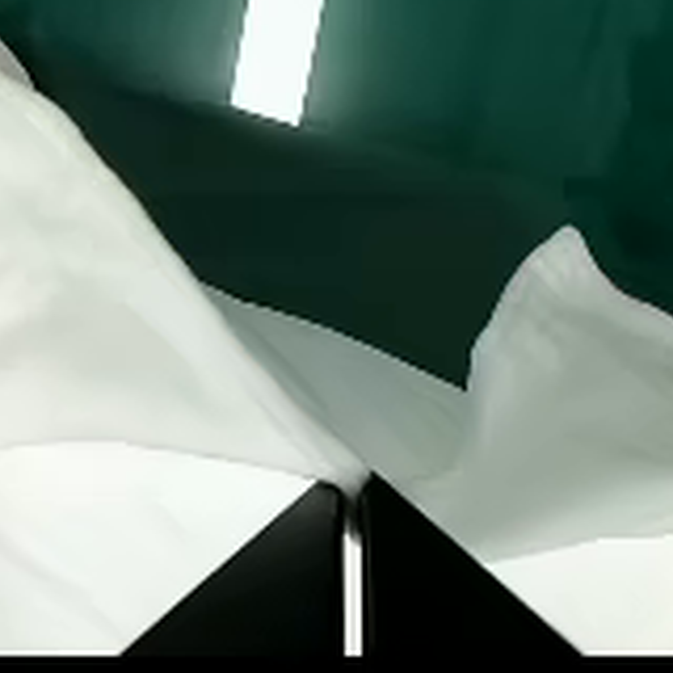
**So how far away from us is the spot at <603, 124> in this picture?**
0.310 meters

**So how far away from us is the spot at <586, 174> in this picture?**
0.315 meters

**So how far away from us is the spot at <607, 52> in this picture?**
0.304 meters

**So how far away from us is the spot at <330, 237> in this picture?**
0.341 meters

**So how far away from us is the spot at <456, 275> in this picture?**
0.334 meters

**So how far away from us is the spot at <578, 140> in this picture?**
0.313 meters

